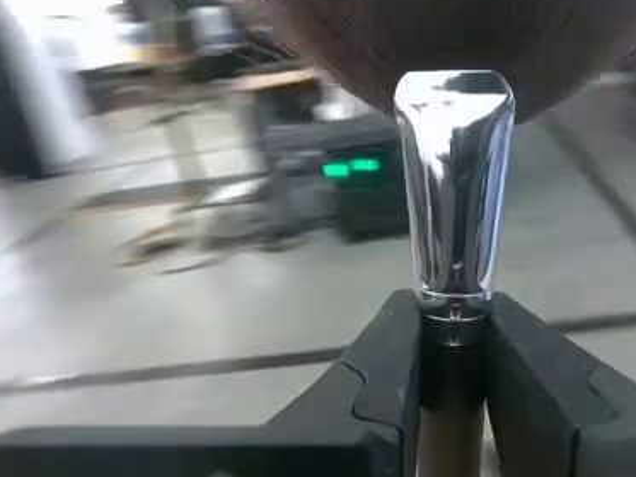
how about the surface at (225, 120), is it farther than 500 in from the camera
no
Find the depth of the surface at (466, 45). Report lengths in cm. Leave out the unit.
9.5
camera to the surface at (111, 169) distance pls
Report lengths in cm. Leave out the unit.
518.6
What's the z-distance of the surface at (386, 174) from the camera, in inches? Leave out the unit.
101.0
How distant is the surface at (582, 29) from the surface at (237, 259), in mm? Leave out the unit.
2806
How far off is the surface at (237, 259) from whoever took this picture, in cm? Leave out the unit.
286.0
